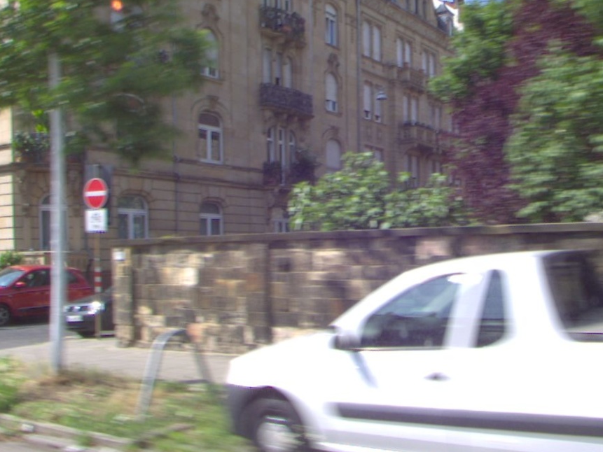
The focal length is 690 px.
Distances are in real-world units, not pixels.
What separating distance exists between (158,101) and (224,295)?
402 cm

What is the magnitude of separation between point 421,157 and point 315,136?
10661mm

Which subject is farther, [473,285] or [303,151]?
[303,151]

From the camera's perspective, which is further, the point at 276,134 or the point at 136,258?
the point at 276,134

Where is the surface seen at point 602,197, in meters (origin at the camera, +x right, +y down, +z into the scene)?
(4.30, -0.40, 9.43)

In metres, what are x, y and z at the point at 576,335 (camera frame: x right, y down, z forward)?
(1.50, 0.57, 3.59)

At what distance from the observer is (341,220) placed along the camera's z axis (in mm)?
14332

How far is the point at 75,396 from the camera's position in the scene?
740 cm

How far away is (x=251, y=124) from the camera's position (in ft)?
108

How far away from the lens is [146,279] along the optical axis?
39.9 feet

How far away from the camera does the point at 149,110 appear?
7.83 m

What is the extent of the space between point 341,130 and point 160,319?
27895mm

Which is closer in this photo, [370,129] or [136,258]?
[136,258]

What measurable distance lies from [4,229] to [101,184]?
1331 centimetres

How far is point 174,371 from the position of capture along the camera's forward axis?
31.0 ft

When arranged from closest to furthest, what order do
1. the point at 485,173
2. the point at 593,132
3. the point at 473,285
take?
the point at 473,285, the point at 593,132, the point at 485,173

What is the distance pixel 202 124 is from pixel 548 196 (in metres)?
22.7

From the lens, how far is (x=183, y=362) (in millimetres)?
10217

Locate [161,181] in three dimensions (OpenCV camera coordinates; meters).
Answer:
(-5.50, -1.66, 28.49)

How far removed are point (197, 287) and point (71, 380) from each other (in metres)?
3.56

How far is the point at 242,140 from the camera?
32406 millimetres

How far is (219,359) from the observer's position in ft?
34.1

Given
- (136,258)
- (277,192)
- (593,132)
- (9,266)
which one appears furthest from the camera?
(277,192)
